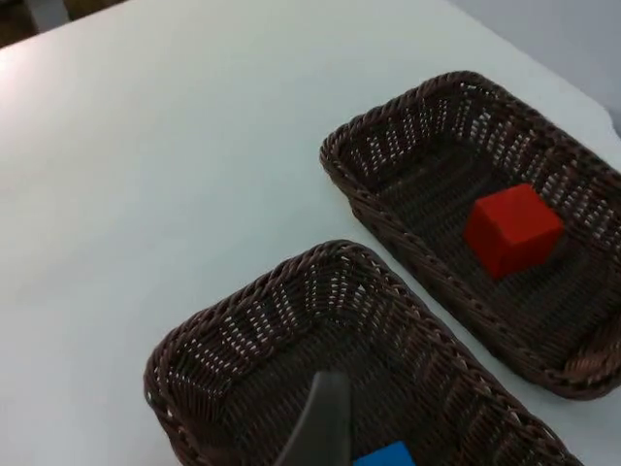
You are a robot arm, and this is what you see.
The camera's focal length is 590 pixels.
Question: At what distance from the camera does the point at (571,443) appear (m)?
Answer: It's roughly 0.431 m from the lens.

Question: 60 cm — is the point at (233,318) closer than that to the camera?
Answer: yes

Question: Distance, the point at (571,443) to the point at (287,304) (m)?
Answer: My estimate is 0.228 m.

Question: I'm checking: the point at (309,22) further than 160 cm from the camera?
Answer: no

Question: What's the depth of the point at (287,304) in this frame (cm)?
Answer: It's roughly 45.1 cm from the lens.

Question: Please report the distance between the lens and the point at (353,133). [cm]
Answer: Around 51.2 cm.

